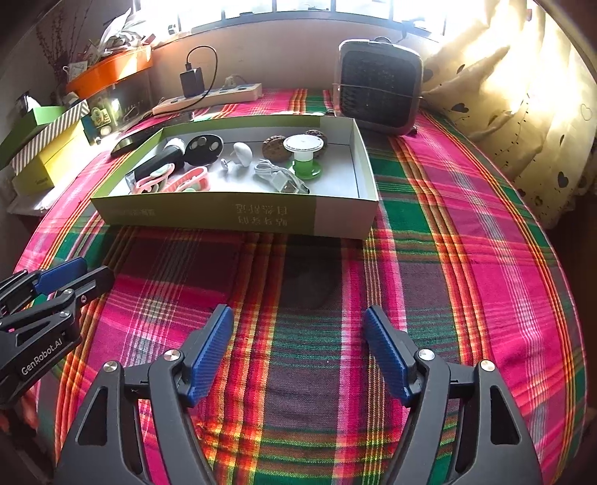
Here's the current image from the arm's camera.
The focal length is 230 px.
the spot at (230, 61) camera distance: 16.8 inches
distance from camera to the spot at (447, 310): 4.8 inches
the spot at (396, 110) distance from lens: 9.2 inches
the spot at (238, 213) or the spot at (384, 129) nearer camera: the spot at (238, 213)
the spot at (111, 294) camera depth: 5.0 inches
